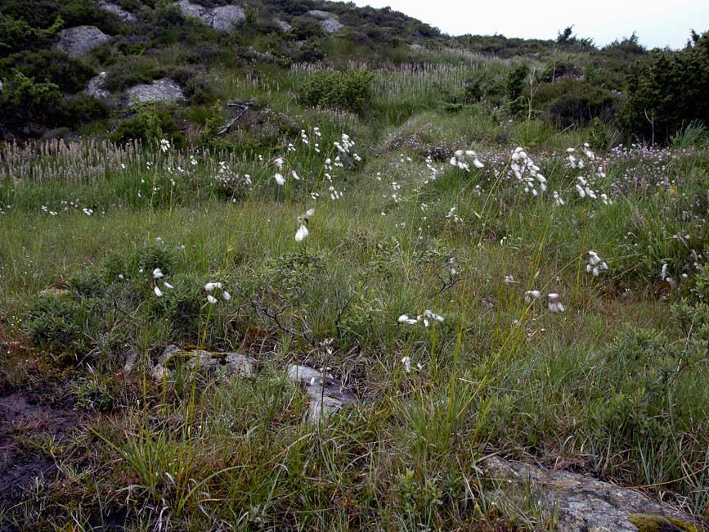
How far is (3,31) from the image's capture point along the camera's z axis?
12.5 metres

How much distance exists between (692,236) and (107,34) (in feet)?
59.0

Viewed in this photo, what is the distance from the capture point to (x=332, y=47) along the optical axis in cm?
1853

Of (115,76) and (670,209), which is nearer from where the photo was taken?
(670,209)

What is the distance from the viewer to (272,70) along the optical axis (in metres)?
15.1

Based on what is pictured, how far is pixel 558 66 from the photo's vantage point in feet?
47.0

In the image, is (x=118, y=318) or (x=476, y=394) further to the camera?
(x=118, y=318)

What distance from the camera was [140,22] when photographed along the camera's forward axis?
1747 cm

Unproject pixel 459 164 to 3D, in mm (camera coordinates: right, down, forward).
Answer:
(639, -614, 2899)

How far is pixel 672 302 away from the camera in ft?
12.4

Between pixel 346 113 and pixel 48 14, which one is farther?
pixel 48 14

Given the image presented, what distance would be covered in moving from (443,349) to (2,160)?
8.67 meters

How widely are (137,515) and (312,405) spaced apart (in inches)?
35.1

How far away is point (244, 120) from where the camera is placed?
402 inches

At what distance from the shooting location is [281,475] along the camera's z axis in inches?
79.7

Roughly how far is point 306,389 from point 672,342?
204cm

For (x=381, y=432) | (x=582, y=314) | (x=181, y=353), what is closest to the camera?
(x=381, y=432)

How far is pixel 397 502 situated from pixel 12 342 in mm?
2440

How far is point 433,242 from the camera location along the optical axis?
4216mm

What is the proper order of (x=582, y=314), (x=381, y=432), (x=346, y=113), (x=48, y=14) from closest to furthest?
(x=381, y=432), (x=582, y=314), (x=346, y=113), (x=48, y=14)

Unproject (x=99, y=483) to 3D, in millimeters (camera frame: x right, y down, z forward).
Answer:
(-1077, 915, 1971)

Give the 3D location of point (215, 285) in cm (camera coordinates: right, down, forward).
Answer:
(-64, 9, 216)

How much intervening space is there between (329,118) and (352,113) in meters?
1.40
